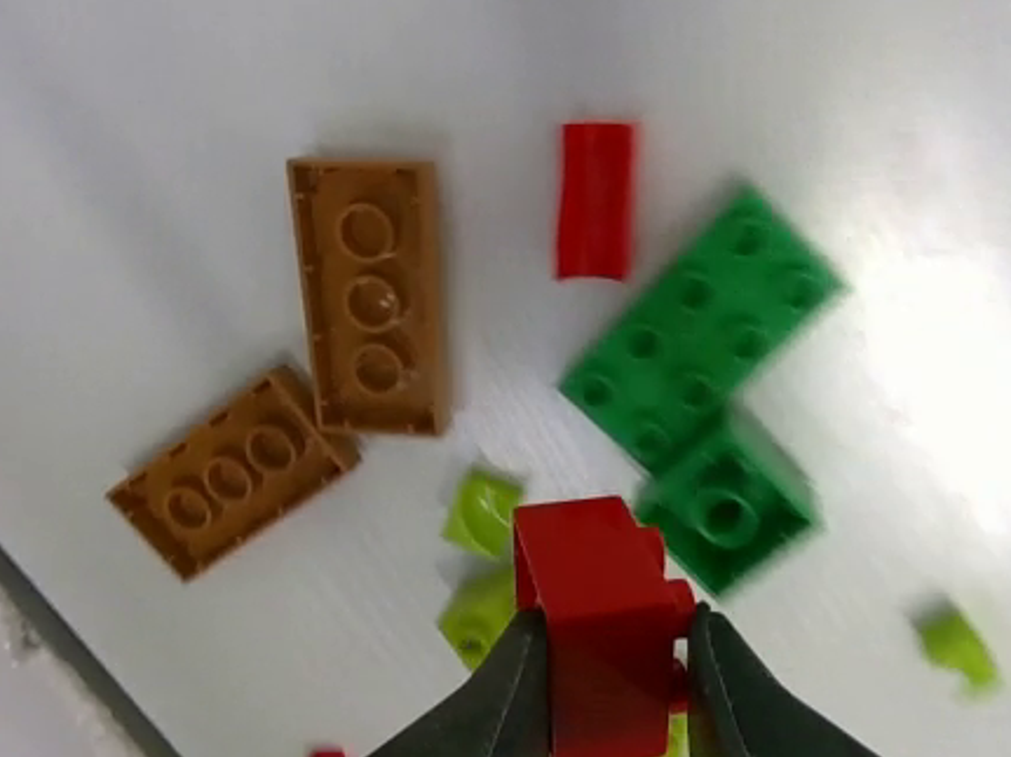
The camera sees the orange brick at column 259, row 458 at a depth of 23cm.
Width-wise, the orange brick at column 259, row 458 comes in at 3cm.
